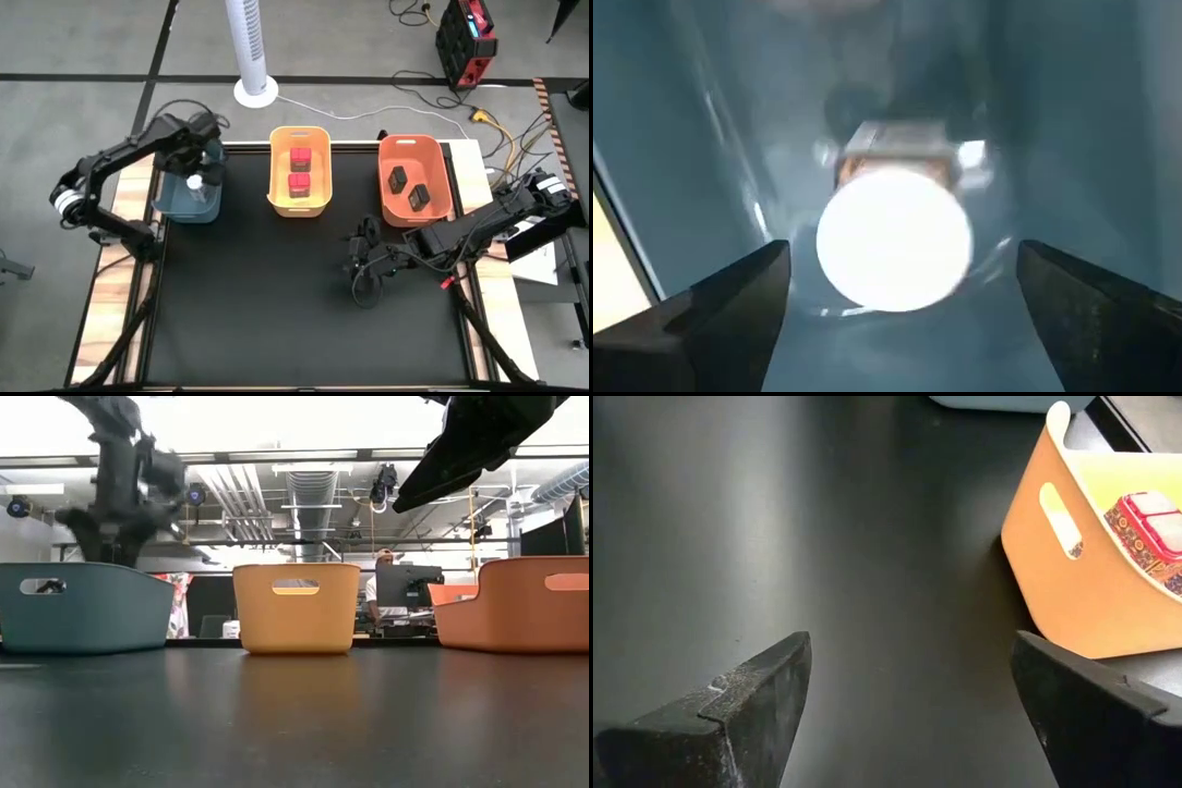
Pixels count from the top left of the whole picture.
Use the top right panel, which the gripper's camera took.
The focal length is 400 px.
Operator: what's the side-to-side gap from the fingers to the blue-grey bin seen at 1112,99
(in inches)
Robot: 4.4 inches to the right
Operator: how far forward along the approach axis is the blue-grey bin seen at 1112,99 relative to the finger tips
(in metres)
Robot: Approx. 0.104 metres
